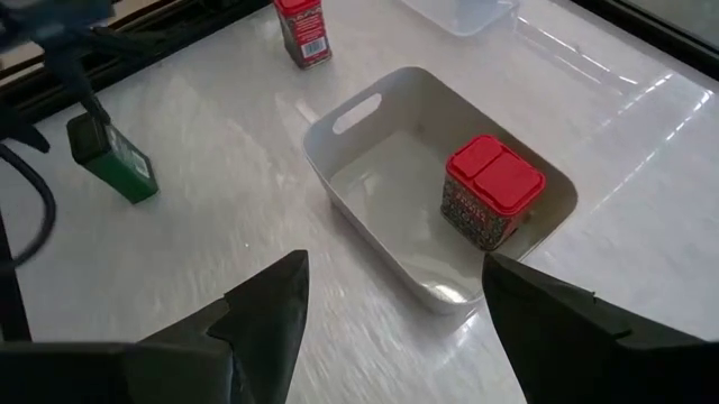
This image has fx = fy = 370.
[request] In the wrist camera, up or down from the end effector centerline, how far is the red-capped spice tin seen at (318, 54)?
(a) 7 centimeters down (b) 7 centimeters up
[reply] b
[request] is the red-capped spice tin seen at (318, 54) left of the jaws
(a) Yes (b) No
[reply] a
[request] Measure the sideways offset of the red square-capped spice container seen at (492, 181) from the jaws.
(a) 8 centimeters to the left (b) 8 centimeters to the right
[reply] b
[request] Checking: how far is the red-capped spice tin seen at (318, 54) from my camera right now?
(a) 46 centimeters (b) 70 centimeters
[reply] a
[request] Tell me how much farther the gripper must advance to line up with the red square-capped spice container seen at (492, 181).
(a) 16 centimeters (b) 30 centimeters
[reply] a
